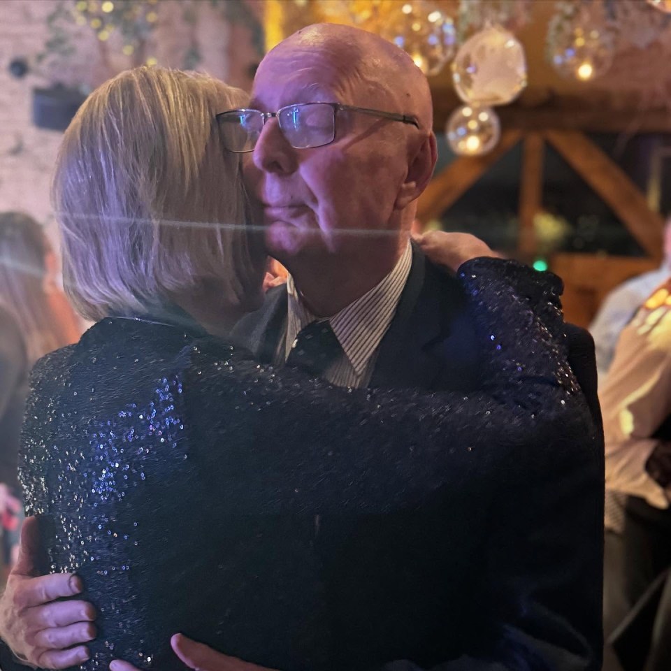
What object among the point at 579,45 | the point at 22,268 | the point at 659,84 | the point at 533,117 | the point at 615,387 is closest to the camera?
the point at 22,268

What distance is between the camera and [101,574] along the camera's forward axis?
620 millimetres

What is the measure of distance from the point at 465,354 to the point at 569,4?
153cm

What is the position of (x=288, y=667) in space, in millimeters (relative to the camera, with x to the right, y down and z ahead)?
(-43, 302, 623)

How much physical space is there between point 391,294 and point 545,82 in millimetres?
3463

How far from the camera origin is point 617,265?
14.9 feet

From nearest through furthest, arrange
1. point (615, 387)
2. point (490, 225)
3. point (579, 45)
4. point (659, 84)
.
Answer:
point (615, 387), point (579, 45), point (490, 225), point (659, 84)

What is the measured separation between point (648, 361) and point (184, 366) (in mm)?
1180

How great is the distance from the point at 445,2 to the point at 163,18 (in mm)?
554

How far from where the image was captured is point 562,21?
5.98 feet

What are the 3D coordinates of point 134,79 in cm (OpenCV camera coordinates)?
(-19, -24, 63)

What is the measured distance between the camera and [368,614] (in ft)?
2.10

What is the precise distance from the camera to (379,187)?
0.65 meters

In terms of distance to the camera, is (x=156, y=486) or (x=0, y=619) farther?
(x=0, y=619)

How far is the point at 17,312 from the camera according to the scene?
1.08m

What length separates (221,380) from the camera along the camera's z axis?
58 cm

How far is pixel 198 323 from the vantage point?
0.64m

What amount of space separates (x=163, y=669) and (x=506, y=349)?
0.42 meters

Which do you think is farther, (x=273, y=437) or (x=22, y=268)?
(x=22, y=268)

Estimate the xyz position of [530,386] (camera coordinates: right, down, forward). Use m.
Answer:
(0.17, 0.05, 0.61)

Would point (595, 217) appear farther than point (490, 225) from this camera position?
Yes

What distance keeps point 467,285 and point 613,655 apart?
3.69 ft

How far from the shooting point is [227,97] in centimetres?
65
